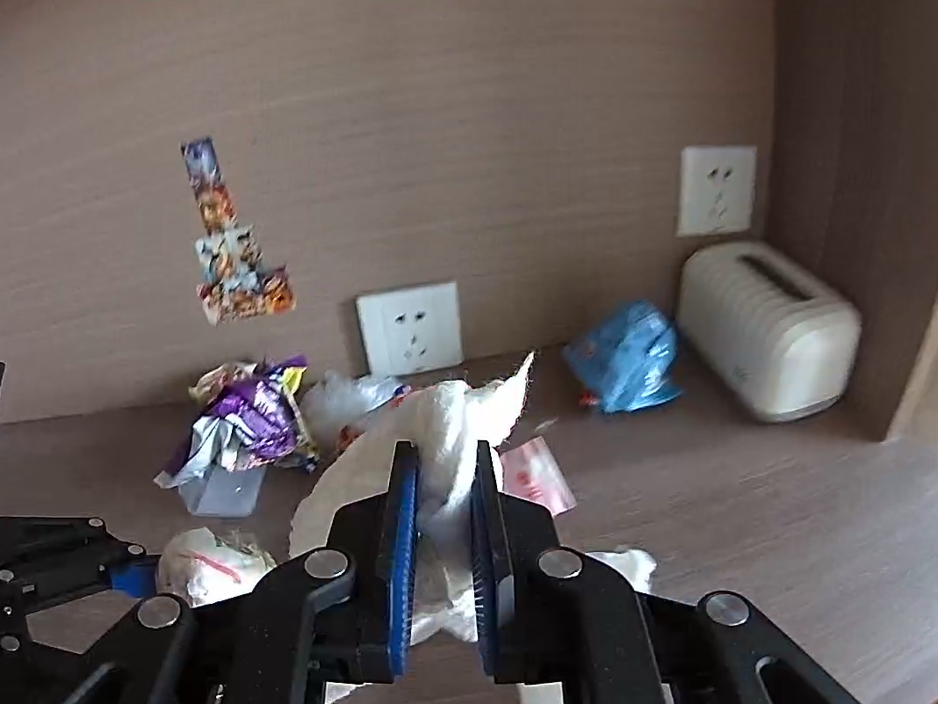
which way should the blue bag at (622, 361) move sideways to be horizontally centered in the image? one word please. left
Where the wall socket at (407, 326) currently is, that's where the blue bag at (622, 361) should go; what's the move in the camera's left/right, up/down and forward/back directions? left: 17 centimetres, up: 3 centimetres, forward: 8 centimetres
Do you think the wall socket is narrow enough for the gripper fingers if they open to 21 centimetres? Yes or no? yes
